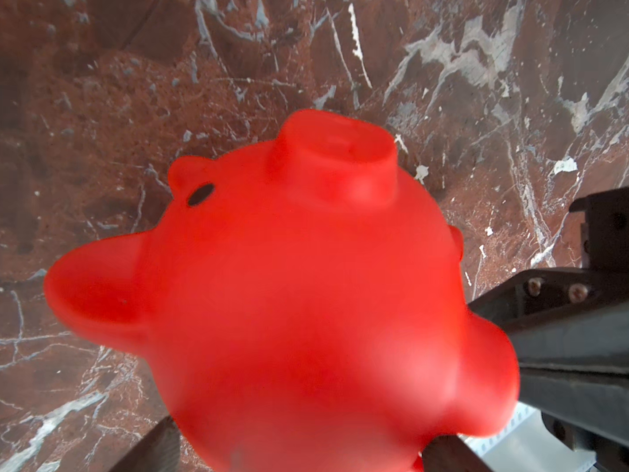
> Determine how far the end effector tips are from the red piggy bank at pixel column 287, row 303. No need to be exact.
approximately 5cm
